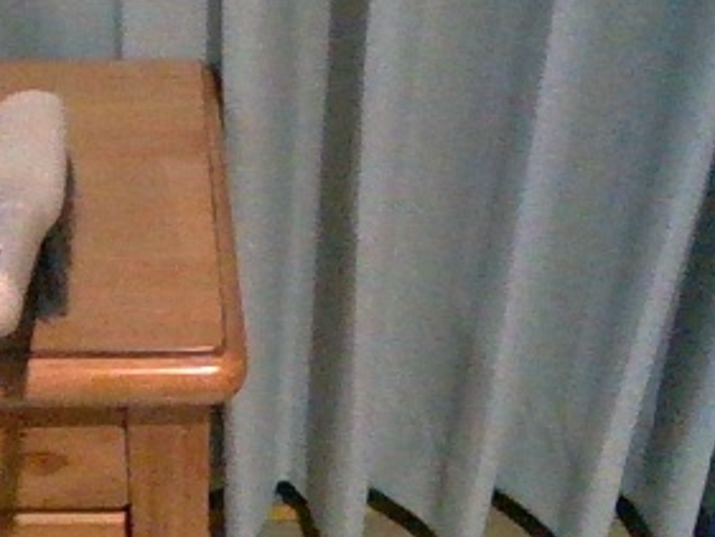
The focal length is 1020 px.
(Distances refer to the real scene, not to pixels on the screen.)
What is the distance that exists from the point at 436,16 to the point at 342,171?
14.1 cm

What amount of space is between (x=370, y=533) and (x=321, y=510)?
100 millimetres

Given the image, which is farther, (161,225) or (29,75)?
(29,75)

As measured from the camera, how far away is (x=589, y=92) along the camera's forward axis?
85.8 cm

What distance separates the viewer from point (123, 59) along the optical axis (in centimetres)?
78.0

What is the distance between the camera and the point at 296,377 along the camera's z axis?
97.6 cm

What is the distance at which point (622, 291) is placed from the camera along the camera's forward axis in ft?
3.15

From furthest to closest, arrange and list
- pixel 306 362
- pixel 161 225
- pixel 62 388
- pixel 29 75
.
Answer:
pixel 306 362
pixel 29 75
pixel 161 225
pixel 62 388

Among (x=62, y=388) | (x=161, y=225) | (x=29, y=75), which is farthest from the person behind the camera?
(x=29, y=75)

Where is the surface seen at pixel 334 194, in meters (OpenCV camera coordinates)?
(-0.021, -0.061, 0.856)

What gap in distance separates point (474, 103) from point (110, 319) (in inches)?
19.01

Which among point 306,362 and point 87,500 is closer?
point 87,500

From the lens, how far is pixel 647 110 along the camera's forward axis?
876mm

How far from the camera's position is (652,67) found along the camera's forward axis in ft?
2.81

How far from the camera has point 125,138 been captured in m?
0.65

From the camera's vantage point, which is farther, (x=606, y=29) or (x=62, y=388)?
(x=606, y=29)

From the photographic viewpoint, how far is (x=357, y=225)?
0.85 m

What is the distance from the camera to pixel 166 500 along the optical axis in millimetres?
488

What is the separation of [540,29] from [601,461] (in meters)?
0.46

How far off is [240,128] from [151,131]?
0.420ft

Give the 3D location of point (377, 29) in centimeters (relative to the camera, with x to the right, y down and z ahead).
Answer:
(1.3, -17.5, 75.6)

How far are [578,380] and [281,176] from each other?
15.34 inches

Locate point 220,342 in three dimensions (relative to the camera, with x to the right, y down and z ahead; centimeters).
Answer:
(-6.3, 3.4, 45.7)
